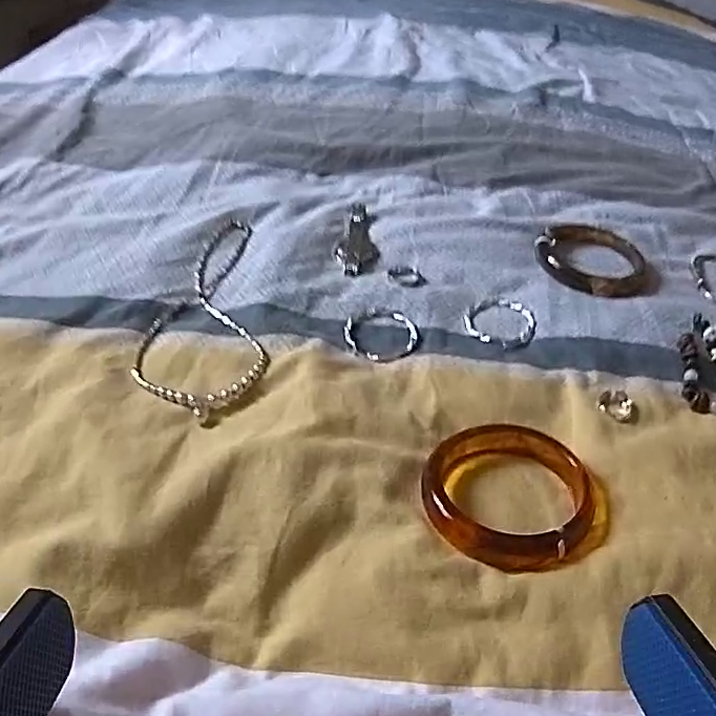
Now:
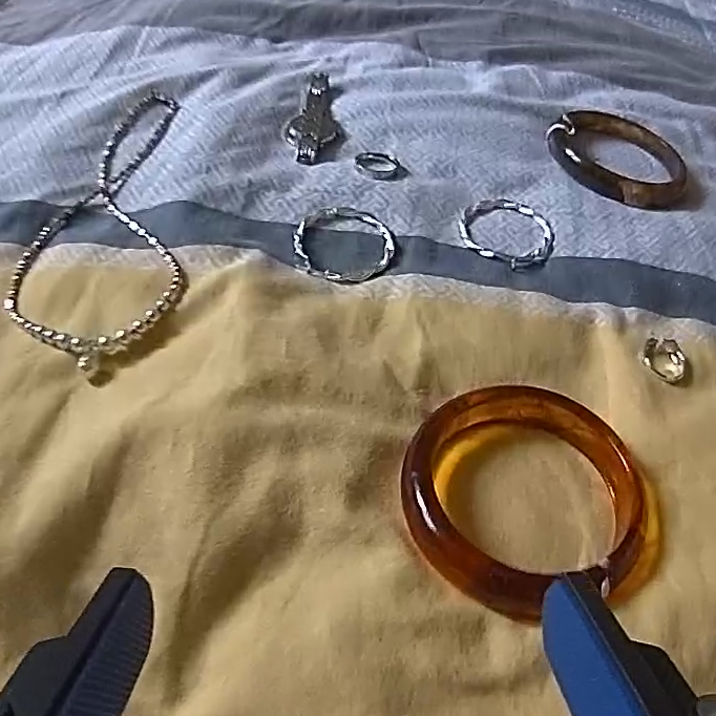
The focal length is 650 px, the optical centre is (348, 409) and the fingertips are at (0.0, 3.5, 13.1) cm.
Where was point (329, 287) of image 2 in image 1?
[370, 364]
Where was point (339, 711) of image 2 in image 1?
[380, 627]
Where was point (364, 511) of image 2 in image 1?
[396, 502]
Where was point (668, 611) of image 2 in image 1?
[610, 566]
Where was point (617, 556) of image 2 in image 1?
[570, 527]
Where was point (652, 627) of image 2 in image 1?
[597, 576]
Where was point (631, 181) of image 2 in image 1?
[599, 277]
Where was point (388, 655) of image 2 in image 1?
[413, 591]
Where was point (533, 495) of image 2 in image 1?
[514, 496]
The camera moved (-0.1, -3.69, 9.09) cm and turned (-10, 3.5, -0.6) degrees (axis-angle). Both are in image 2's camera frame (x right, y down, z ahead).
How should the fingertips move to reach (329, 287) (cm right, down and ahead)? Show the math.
Same point in image 1: (370, 364)
Lens distortion: small
With the camera's turn undone = (370, 364) rotated by (10, -3.5, 0.6) degrees = (331, 247)
Disparity in y = 247 − 287 = -40 px
Pixels from centre = 247 − 409 = -162 px
Depth = (focal length × move down − pixels from centre × move ahead) ÷ disparity = (650 × (-3.69) − (-162) × 9.09) ÷ (-40) = (-2398.5 − (-1472.58)) ÷ (-40) = -925.92 ÷ (-40) = 23.1 cm
Right of the camera = (x − centre x) × depth ÷ focal length = (329 − 348) × 23.1 ÷ 650 = -0.7 cm
Down from the camera = (y − centre y) × depth ÷ focal length = (287 − 409) × 23.1 ÷ 650 = -4.3 cm
Offset = (right, down, depth) − fingertips = (-0.7, -4.3, 23.1) − (0.0, 3.5, 13.1) = (-0.7, -7.8, 10.0) cm
If I closed now, would that point be between the fingertips? no
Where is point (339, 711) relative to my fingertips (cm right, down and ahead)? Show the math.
Same point in image 1: (380, 627)
Lens distortion: significant, but it mostly cancels in the depth
With the camera's turn undone = (380, 627) rotated by (10, -3.5, 0.6) degrees = (338, 507)
Disparity in y = 507 − 711 = -204 px
Pixels from centre = 507 − 409 = 98 px
Depth = (focal length × move down − pixels from centre × move ahead) ÷ disparity = (650 × (-3.69) − 98 × 9.09) ÷ (-204) = (-2398.5 − 890.82) ÷ (-204) = -3289.32 ÷ (-204) = 16.1 cm
Right of the camera ≈ -0.2 cm
Down from the camera ≈ 8.1 cm
Offset = (right, down, depth) − fingertips = (-0.2, 8.1, 16.1) − (0.0, 3.5, 13.1) = (-0.2, 4.6, 3.0) cm
If I closed now, would that point be between the fingertips? no
